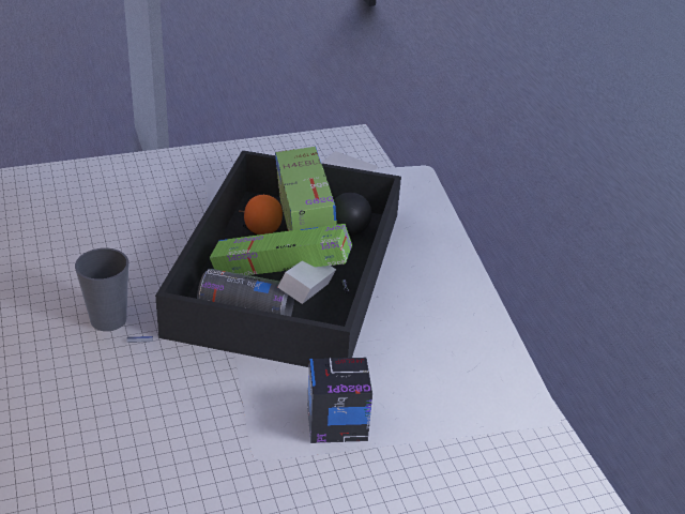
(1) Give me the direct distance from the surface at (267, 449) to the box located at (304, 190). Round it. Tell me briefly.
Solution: Best guess: 0.4 m.
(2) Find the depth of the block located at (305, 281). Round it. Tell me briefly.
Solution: The depth is 1.3 m.
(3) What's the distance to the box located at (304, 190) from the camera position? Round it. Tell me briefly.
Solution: It's about 1.4 m away.
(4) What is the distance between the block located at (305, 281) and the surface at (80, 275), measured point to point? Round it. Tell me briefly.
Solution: About 0.3 m apart.
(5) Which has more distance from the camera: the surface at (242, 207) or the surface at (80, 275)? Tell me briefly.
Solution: The surface at (242, 207), I'd say.
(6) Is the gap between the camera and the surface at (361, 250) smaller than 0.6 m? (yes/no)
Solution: no
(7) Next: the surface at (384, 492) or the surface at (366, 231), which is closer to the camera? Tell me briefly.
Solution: Looks like the surface at (384, 492).
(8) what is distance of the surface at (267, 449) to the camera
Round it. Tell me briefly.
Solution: It's roughly 1.2 m from the lens.
